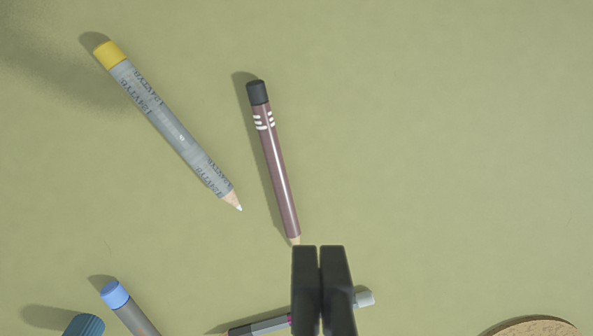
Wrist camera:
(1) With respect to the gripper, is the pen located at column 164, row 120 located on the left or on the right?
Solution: Left, judging by the image.
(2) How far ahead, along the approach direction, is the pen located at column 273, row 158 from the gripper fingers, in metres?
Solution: That'd be 0.074 m.
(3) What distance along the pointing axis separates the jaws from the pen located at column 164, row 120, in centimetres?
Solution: 6.8 cm ahead.
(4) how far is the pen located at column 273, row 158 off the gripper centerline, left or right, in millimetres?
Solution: 20 mm left, roughly.
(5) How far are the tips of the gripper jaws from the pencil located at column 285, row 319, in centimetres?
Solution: 13.9 cm.
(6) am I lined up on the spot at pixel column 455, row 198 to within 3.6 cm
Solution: nope
